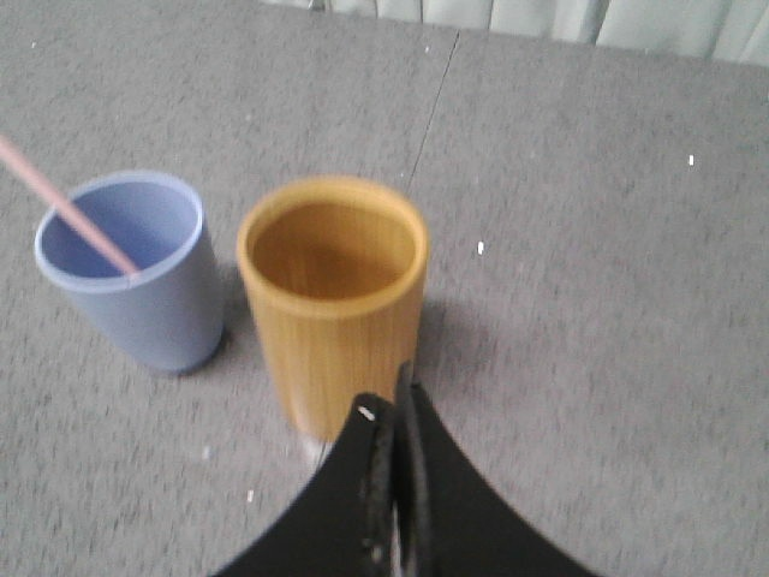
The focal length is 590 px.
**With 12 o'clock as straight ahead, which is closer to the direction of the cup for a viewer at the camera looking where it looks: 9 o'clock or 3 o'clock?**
9 o'clock

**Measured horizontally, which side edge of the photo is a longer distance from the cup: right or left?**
Right

